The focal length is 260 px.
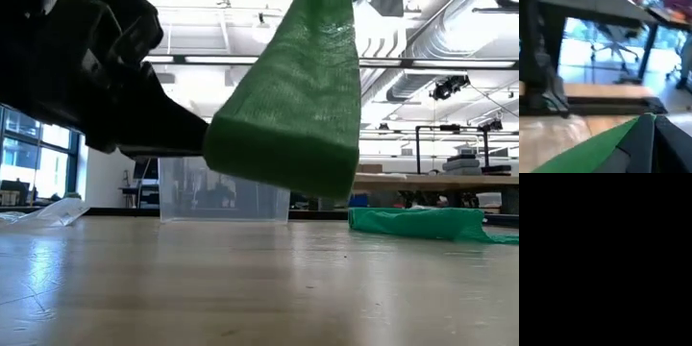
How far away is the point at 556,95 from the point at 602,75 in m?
2.13

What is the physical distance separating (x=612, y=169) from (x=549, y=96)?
62.7cm

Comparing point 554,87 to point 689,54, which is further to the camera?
point 689,54

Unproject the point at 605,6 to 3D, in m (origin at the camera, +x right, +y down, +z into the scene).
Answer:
(0.002, -0.326, 1.048)

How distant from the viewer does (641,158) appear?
6.8 cm

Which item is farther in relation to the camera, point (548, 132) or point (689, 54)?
point (689, 54)

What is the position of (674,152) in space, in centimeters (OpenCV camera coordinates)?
(1.9, 1.9, 7.1)

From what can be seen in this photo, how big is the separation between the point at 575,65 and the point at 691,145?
9.424ft

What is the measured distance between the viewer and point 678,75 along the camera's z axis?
123.18 inches

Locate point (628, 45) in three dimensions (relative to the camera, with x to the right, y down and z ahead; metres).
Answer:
(0.301, -0.529, 3.263)

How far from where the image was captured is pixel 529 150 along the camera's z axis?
1.825 ft

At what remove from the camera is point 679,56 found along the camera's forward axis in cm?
303.7

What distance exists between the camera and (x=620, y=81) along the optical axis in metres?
2.76

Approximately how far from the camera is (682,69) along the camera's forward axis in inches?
116.96

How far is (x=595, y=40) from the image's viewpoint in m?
3.37

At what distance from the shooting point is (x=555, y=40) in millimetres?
1014

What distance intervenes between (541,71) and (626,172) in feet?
1.86

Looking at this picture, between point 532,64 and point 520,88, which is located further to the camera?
point 520,88

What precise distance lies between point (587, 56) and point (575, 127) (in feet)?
8.35

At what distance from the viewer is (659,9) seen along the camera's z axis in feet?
7.80

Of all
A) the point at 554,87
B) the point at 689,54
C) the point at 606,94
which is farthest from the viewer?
the point at 689,54

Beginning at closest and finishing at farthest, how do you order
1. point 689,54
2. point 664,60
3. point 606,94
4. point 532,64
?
point 532,64, point 606,94, point 689,54, point 664,60

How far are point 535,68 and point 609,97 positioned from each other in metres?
0.27
